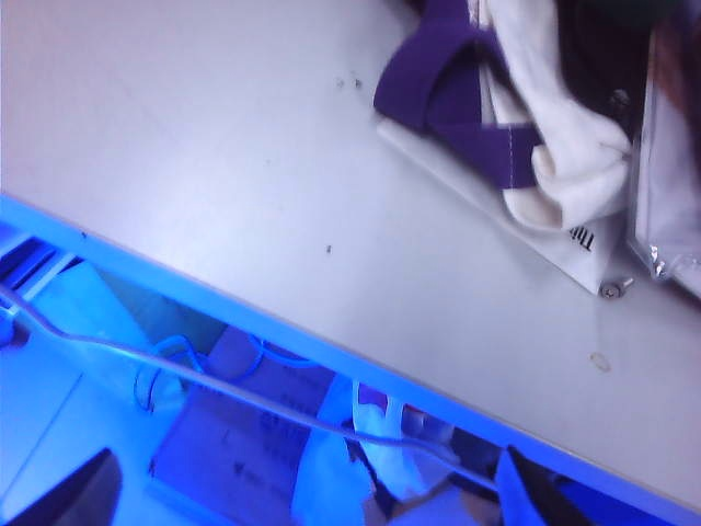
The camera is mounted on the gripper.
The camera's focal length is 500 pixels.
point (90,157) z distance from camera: 8.3 inches
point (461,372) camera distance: 8.6 inches
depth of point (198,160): 8.9 inches
